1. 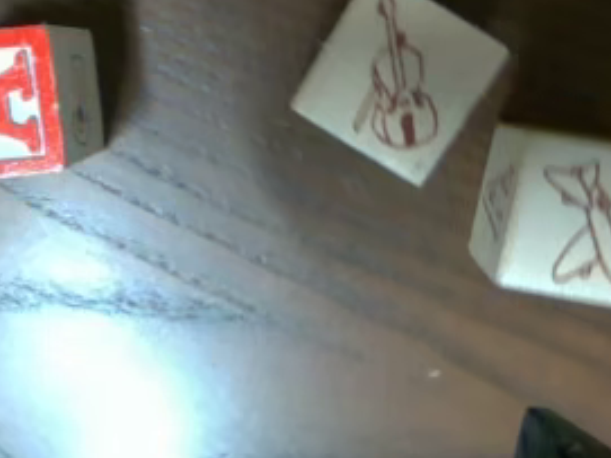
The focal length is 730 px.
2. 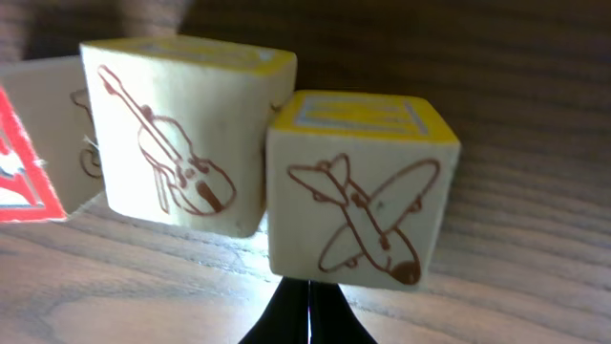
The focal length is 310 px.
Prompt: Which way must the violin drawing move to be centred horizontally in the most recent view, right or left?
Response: Right.

